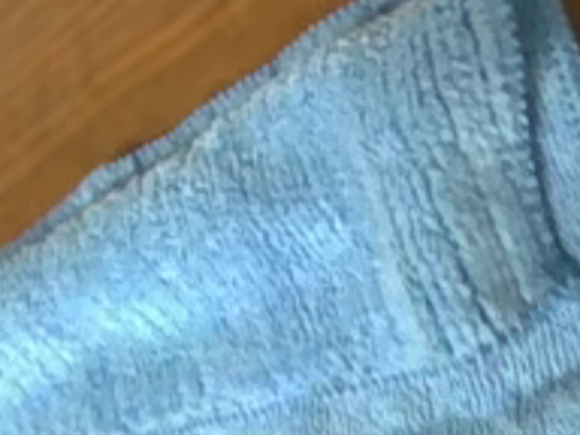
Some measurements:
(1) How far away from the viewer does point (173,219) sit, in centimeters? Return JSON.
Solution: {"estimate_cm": 22.2}
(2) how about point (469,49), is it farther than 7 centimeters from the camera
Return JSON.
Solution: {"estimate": true}
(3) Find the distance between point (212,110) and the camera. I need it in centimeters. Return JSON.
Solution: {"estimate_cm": 24.8}
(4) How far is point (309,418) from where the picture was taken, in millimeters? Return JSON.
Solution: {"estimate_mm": 218}
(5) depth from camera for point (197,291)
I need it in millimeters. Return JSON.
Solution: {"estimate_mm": 226}
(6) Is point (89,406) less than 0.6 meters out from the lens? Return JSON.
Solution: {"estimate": true}
